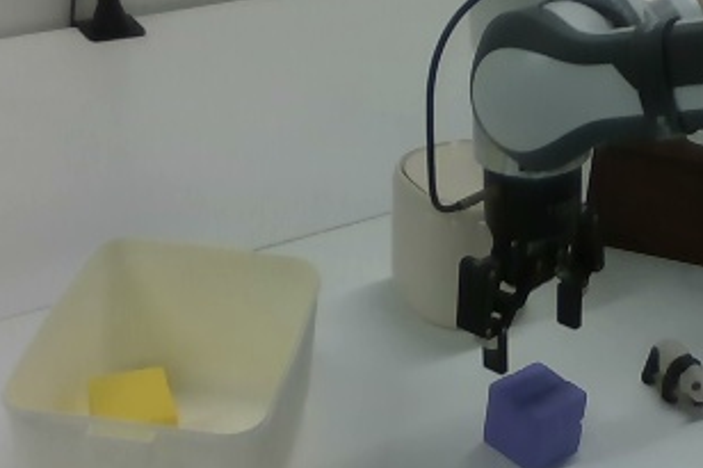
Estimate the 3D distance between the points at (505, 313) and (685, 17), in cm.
27.3
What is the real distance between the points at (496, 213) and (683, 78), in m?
0.280
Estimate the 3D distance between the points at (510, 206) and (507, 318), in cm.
9.1
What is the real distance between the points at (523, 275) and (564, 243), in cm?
5.1
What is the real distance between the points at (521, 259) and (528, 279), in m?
0.017
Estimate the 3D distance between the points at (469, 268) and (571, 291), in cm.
12.9
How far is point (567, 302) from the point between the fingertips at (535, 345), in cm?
4.8
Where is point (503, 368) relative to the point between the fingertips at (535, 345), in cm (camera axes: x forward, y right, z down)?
-3.9, -2.6, 1.7
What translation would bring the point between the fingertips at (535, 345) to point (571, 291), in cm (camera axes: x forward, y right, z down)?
0.9, 3.0, -4.4
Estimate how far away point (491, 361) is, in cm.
107.9
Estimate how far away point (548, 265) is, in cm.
108.2
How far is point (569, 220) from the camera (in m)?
1.037
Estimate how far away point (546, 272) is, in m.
1.083
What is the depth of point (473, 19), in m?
0.968
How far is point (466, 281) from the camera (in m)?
1.040
